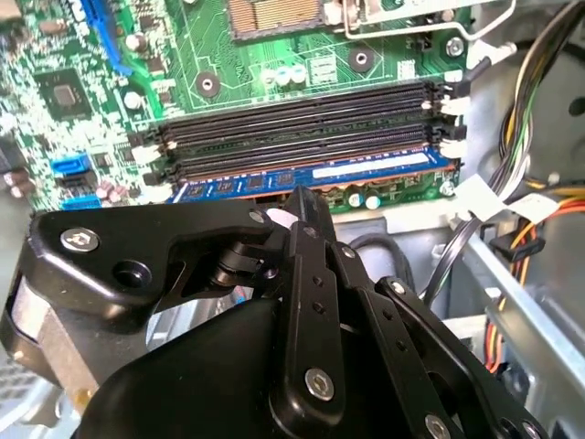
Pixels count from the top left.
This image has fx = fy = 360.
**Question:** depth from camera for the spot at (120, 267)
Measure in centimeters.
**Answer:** About 6.9 centimeters.

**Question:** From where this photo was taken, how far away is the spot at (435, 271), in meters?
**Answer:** Approximately 0.185 meters.

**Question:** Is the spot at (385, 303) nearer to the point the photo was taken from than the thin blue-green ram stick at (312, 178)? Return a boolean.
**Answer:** true

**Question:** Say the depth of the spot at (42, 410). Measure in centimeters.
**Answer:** That's 14.5 centimeters.

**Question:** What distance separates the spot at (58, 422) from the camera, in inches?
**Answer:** I'd estimate 5.5 inches.

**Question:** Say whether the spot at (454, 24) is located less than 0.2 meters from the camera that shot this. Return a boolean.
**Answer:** true

